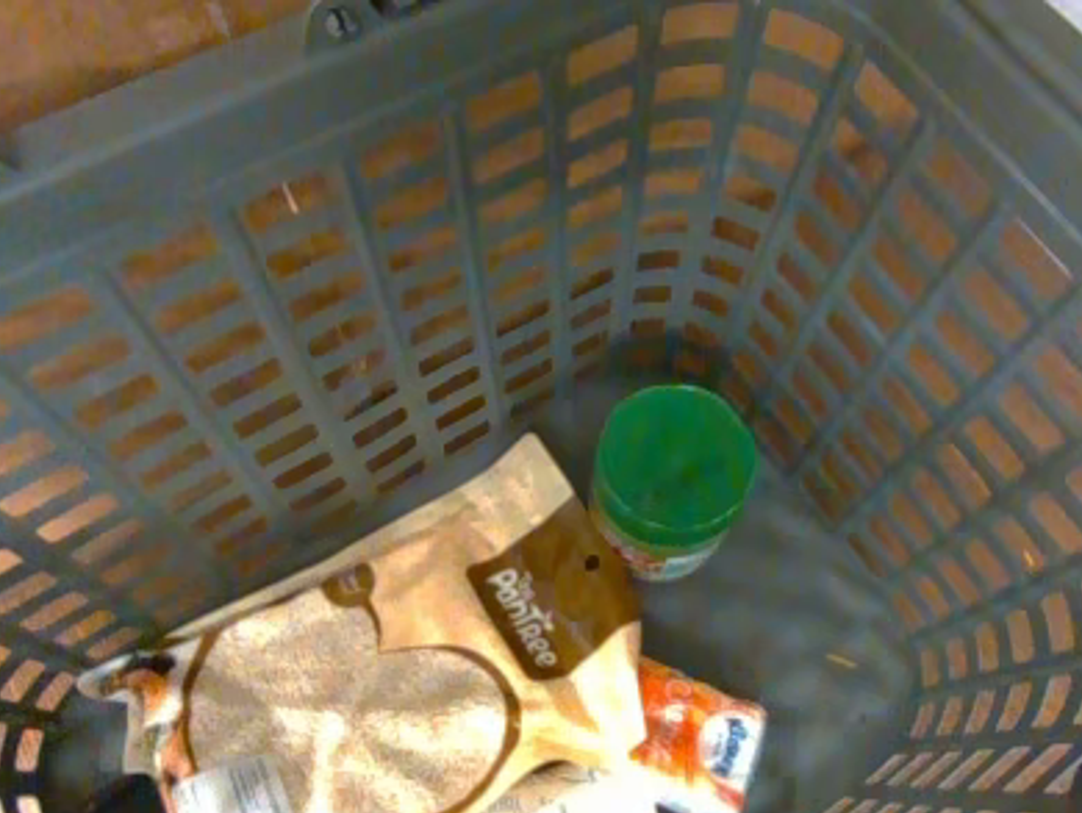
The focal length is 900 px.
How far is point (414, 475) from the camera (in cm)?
42.7
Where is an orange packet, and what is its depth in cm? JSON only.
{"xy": [697, 750], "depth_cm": 38.4}
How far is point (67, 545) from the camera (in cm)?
31.8
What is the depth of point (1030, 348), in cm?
28.7
